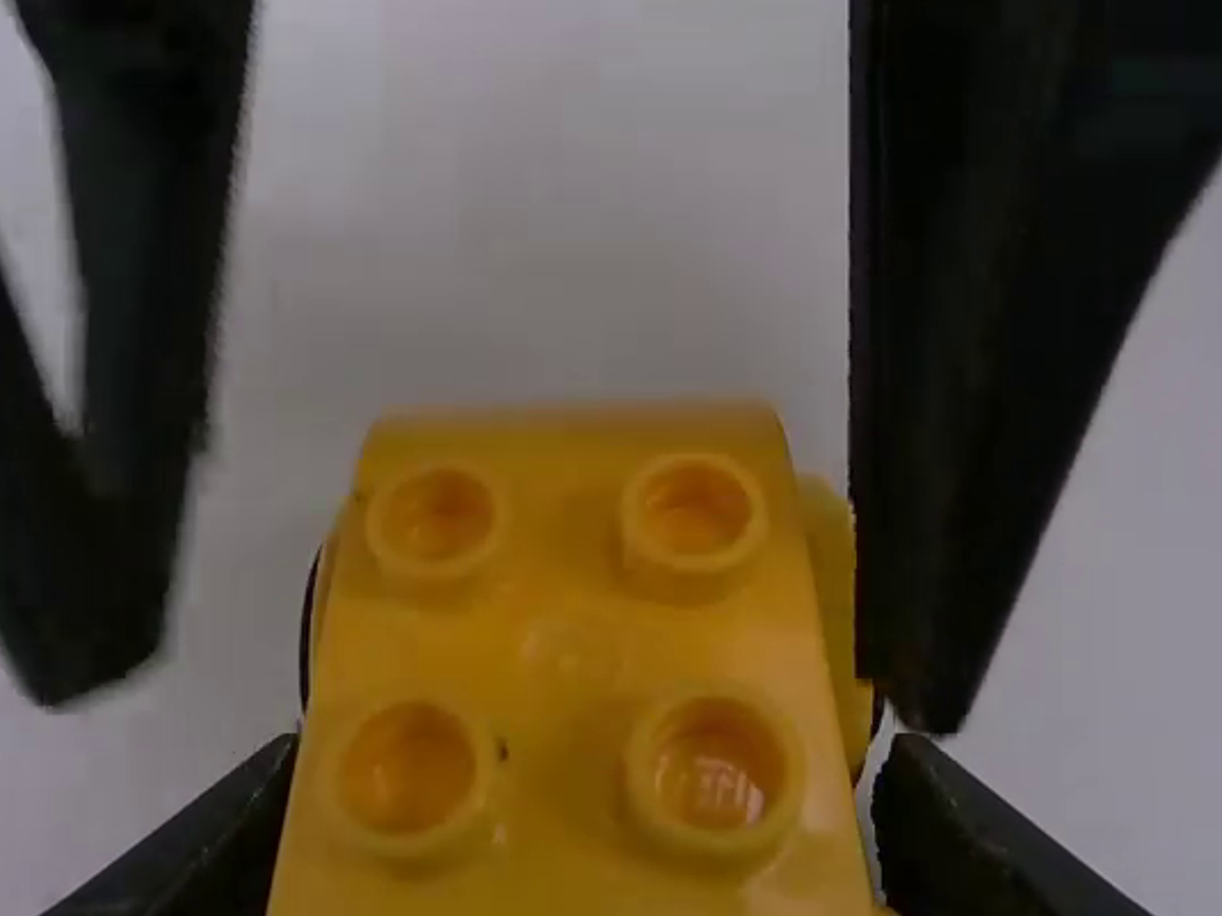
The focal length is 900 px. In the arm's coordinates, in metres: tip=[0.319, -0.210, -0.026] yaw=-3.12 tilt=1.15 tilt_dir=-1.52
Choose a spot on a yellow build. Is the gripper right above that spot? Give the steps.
Yellow build: pixel (560, 663)
Going straight down, the gripper lands at: (588, 791)
Gap right in the picture ≈ 0.001 m
Gap up in the picture ≈ -0.007 m, ignoring height (the point only appears above the landing spot because of the viewpoint)
Picture right, in the arm's axes = (cos(yaw), sin(yaw)) = (cos(-3.12), sin(-3.12)) = (-1.000, -0.022)
Picture up, in the arm's axes = (-sin(yaw), cos(yaw)) = (0.022, -1.000)
Move = gap right × picture right + gap up × picture up = 0.001 × (-1.000, -0.022) + (-0.007) × (0.022, -1.000) = (-0.001, 0.007) m
Target = tip + move = (0.319, -0.210) + (-0.001, 0.007) = (0.318, -0.203) m
Distance to move = √((-0.001)² + 0.007²) = 0.007 m
Lined up (within 0.02 m)? 0.007 < 0.02, so yes
